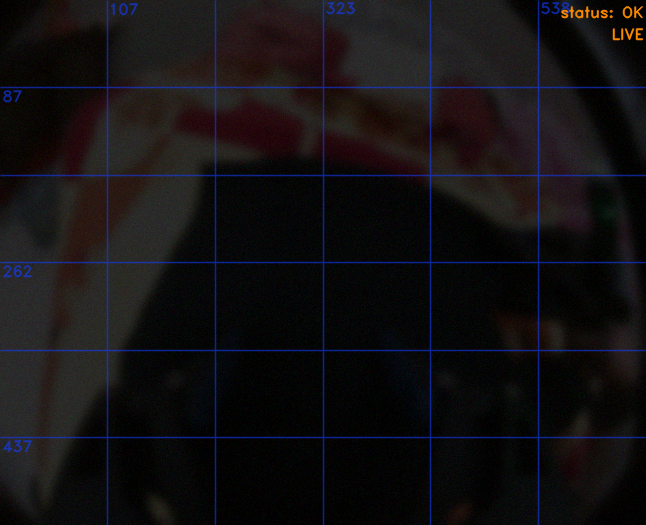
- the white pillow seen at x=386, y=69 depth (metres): 0.531
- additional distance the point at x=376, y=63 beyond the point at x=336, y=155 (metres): 0.317
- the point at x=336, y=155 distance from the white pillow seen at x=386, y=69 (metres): 0.600
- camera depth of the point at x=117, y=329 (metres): 0.114
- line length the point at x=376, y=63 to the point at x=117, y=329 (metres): 0.803
